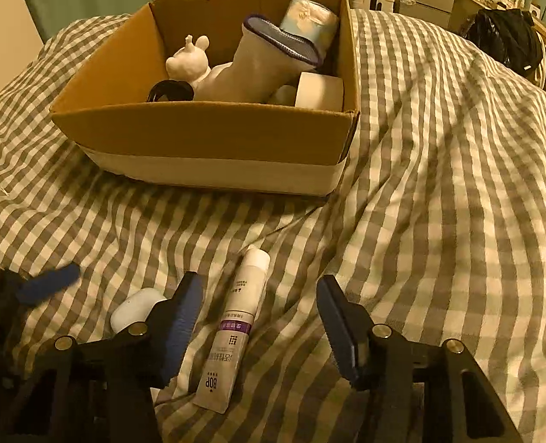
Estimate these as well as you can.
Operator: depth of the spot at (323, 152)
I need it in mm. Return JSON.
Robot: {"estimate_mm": 145}
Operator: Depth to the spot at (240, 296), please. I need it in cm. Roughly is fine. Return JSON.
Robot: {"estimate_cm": 17}
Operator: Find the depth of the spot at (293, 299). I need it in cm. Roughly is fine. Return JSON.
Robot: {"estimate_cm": 18}
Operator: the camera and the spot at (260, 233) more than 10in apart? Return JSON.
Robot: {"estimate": false}
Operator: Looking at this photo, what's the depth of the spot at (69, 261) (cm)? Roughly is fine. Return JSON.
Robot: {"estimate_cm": 17}
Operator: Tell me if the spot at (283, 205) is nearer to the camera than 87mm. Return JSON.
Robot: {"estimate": false}
